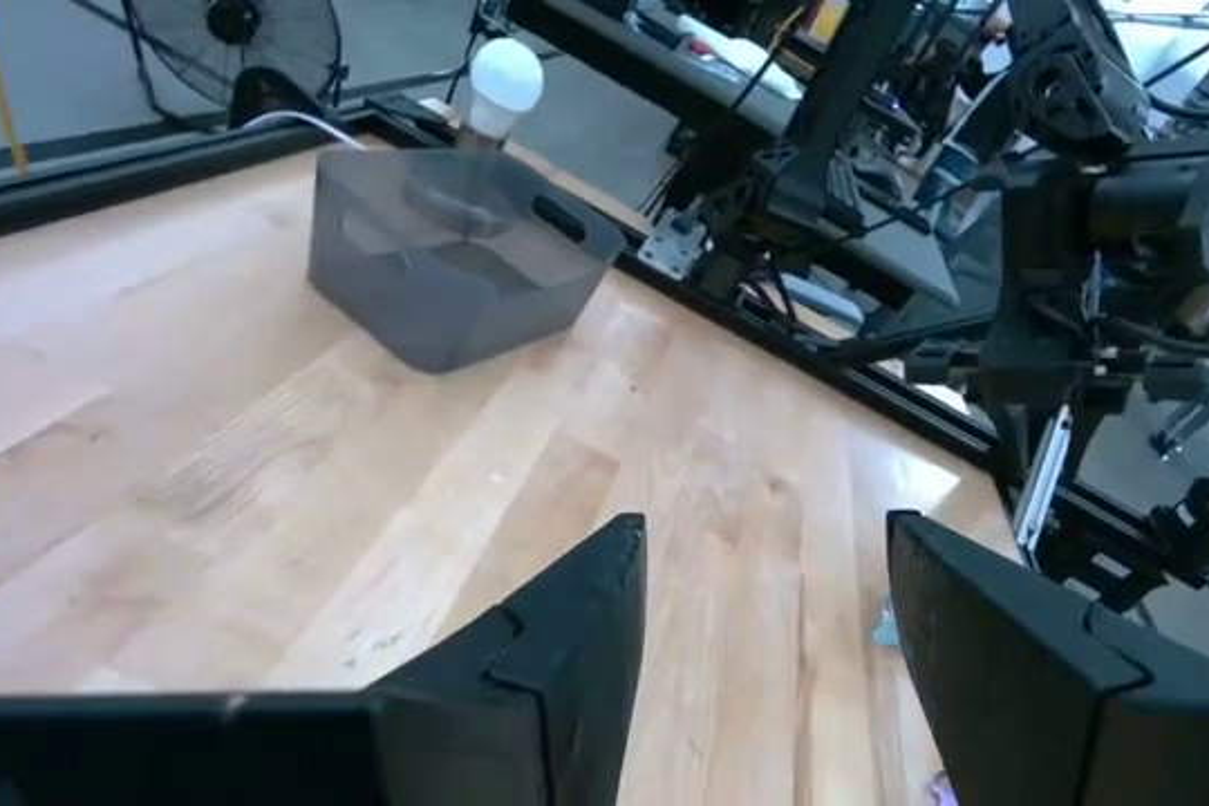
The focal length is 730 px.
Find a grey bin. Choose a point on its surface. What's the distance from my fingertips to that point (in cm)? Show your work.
Where the fingertips would meet: at (764, 537), depth: about 11.0 cm
Grey bin: at (415, 216), depth: about 54.7 cm
Forward = object depth - fingertip depth = 54.7 - 11.0 = 43.7 cm
Right of the fingertips: about -22.4 cm
Down from the fingertips: about -16.6 cm
Total distance = sqrt(forward^2 + right^2 + down^2) = sqrt(43.7^2 + (-22.4)^2 + (-16.6)^2) = 51.8 cm
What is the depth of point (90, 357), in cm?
34.6
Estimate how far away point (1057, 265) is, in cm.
43.0
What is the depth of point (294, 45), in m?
2.144
